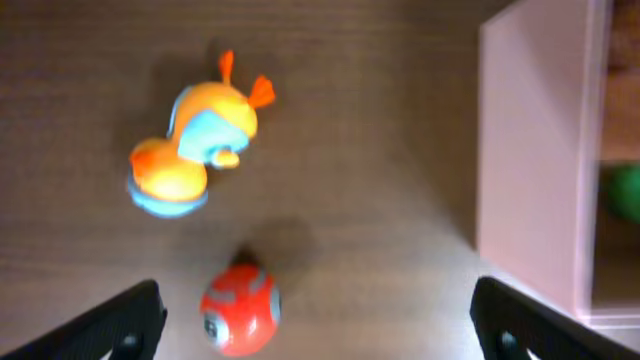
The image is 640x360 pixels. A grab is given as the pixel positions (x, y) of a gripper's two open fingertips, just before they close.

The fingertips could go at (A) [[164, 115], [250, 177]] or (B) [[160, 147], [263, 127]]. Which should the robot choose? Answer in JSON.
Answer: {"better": "A", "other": "finger_hits_object"}

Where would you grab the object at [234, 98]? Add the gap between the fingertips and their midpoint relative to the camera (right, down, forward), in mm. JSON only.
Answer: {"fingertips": [[166, 105], [250, 177]], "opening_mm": 80, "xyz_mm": [-82, -29, 239]}

